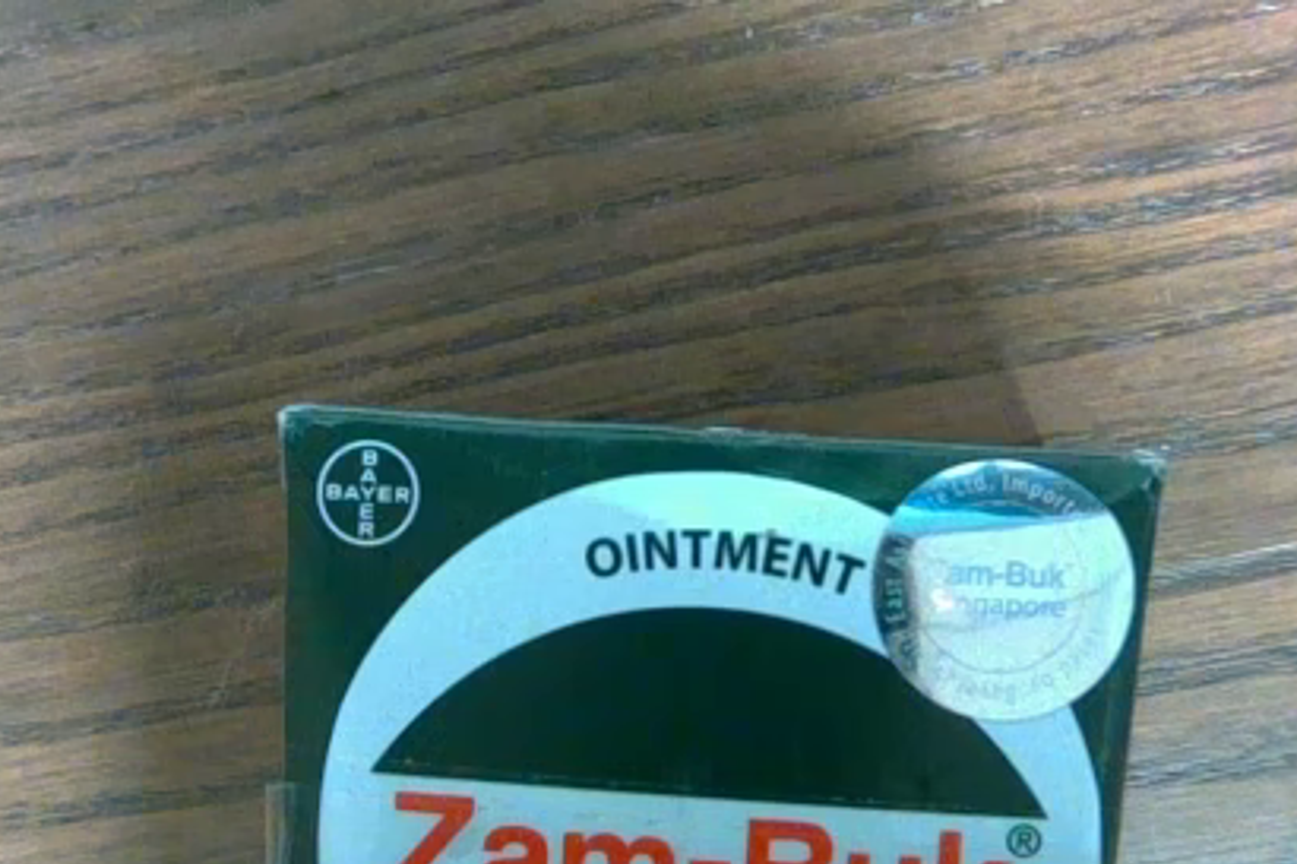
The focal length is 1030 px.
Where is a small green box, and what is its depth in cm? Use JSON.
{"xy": [707, 669], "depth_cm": 7.0}
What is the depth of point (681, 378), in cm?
9.8
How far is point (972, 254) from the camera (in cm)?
9.5
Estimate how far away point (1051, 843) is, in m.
0.070
